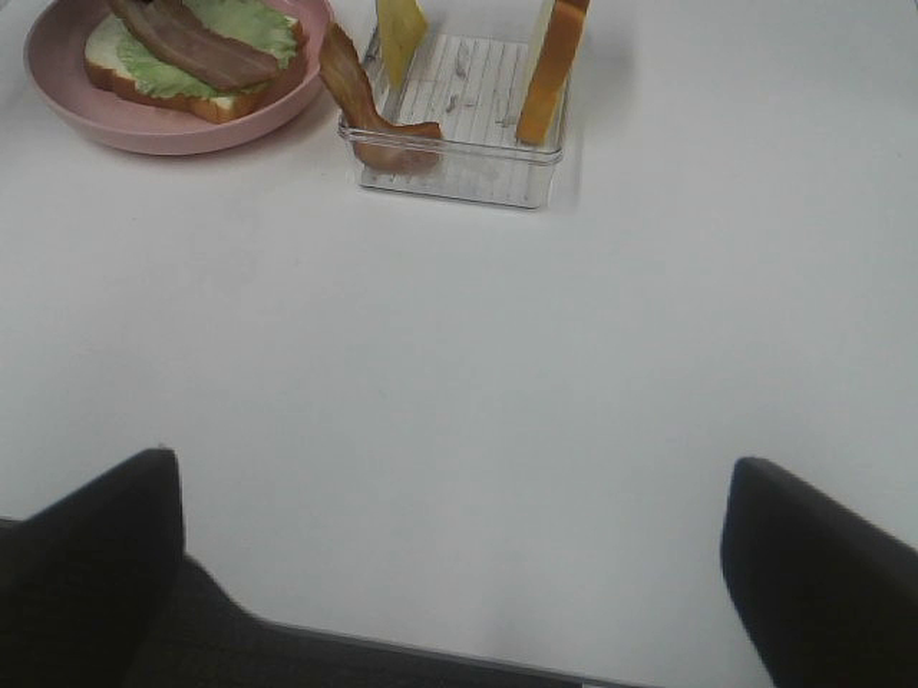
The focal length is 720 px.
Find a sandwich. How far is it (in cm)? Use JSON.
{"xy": [211, 60], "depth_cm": 47.4}
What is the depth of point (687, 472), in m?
0.349
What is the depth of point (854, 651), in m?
0.088
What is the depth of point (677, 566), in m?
0.324
